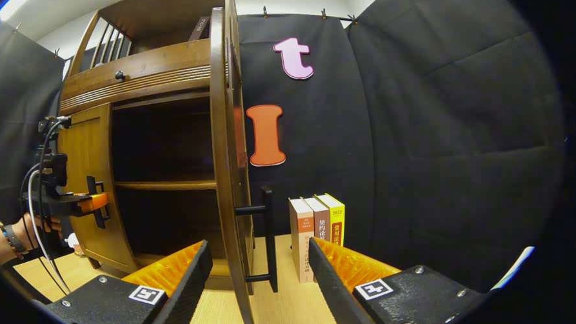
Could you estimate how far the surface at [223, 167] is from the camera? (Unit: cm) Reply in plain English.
The depth of the surface at [223, 167] is 14.7 cm.
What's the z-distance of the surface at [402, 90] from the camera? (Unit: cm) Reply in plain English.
Seen from the camera, the surface at [402, 90] lies at a depth of 83.3 cm.
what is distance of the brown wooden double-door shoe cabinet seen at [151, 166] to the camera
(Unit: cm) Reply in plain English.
The distance from the camera to the brown wooden double-door shoe cabinet seen at [151, 166] comes out to 75.0 cm.
